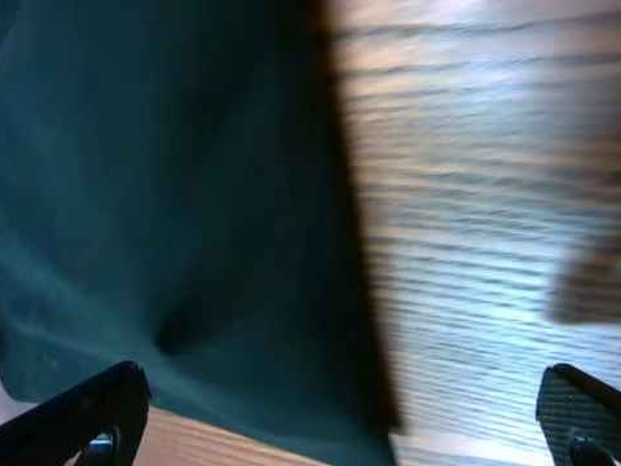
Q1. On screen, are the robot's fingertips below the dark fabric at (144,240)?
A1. Yes

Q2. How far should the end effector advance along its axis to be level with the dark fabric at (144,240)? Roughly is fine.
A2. 6 cm

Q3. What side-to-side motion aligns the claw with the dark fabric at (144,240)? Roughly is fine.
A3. Left: 7 cm

